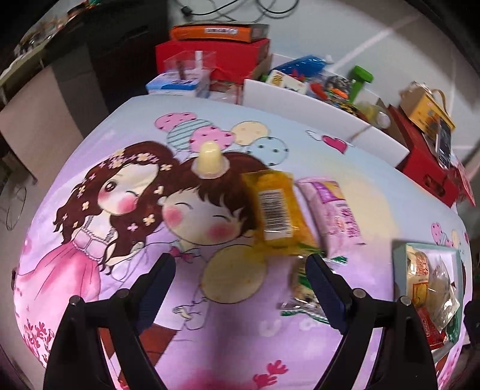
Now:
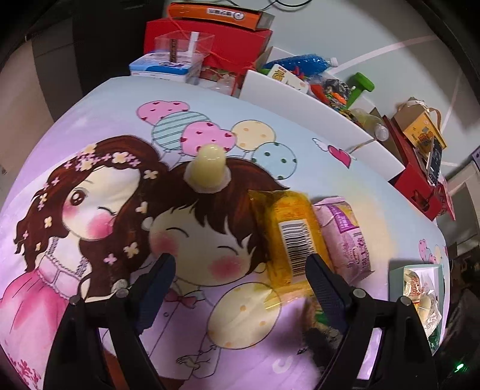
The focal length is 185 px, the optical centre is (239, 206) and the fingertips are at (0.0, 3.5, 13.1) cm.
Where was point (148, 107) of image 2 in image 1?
[163, 119]
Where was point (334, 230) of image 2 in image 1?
[317, 202]
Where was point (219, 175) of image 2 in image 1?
[218, 164]
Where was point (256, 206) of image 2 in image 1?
[246, 185]
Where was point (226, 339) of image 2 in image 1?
[216, 293]
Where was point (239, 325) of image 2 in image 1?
[228, 282]
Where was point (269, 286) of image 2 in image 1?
[256, 249]
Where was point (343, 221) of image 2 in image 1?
[326, 193]
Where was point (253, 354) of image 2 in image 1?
[240, 311]
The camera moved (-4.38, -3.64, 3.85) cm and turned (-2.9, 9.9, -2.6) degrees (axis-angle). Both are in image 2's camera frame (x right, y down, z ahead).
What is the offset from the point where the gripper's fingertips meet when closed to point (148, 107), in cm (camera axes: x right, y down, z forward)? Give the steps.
Same point in image 1: (163, 119)
Lens distortion: too large to triangulate
Depth ≈ 20.3 cm
Right of the camera ≈ -12.5 cm
Down from the camera ≈ -13.5 cm
From the fingertips = (right, down, depth) − fingertips = (-12.5, -13.5, 20.3) − (0.0, 3.5, 13.1) = (-12.5, -17.0, 7.2) cm
Between the fingers? no
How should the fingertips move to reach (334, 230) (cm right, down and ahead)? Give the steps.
Same point in image 1: (317, 202)
Lens distortion: too large to triangulate
Depth ≈ 17.2 cm
Right of the camera ≈ 9.8 cm
Down from the camera ≈ 2.5 cm
From the fingertips = (right, down, depth) − fingertips = (9.8, 2.5, 17.2) − (0.0, 3.5, 13.1) = (9.8, -1.0, 4.1) cm
Between the fingers? no
